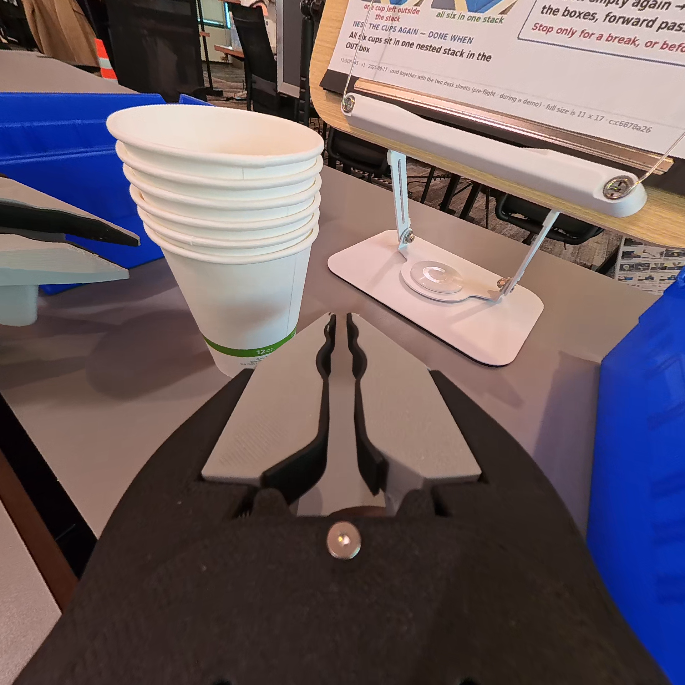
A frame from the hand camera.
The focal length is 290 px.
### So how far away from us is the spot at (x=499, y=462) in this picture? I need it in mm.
67 millimeters

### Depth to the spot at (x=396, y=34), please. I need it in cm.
21.2 centimeters

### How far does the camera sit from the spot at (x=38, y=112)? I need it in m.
0.309 meters

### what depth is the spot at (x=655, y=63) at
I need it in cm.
14.7 centimeters

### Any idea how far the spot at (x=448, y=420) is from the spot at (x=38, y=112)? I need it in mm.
503 millimeters

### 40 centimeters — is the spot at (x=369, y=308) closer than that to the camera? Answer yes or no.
Yes

